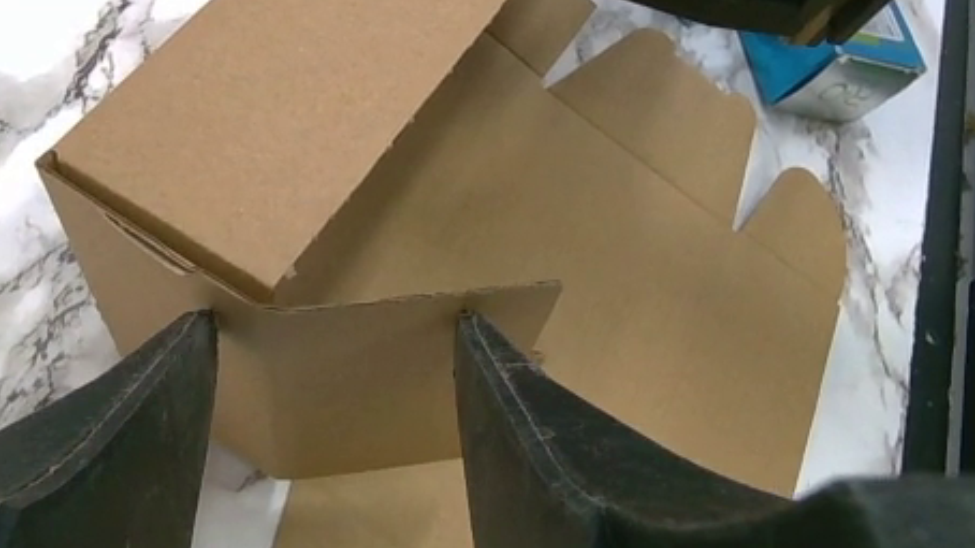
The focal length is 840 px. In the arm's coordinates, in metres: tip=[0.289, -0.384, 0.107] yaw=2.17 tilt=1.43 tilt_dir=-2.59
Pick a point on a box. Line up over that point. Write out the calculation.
Box: at (823, 82)
Spot straight below the gripper: (320, 352)
Gap right in the image ≈ 0.222 m
Gap up in the image ≈ 0.168 m
Image right, in the arm's axes = (cos(yaw), sin(yaw)) = (cos(2.17), sin(2.17)) = (-0.564, 0.826)
Image up, in the arm's axes = (-sin(yaw), cos(yaw)) = (-0.826, -0.564)
Move = gap right · image right + gap up · image up = 0.222 · (-0.564, 0.826) + 0.168 · (-0.826, -0.564) = (-0.264, 0.089) m
Goal = tip + move = (0.289, -0.384) + (-0.264, 0.089) = (0.025, -0.295) m
Length of the move = √((-0.264)² + 0.089²) = 0.279 m
Already lined up (within 0.02 m)? 0.279 ≥ 0.02, so no
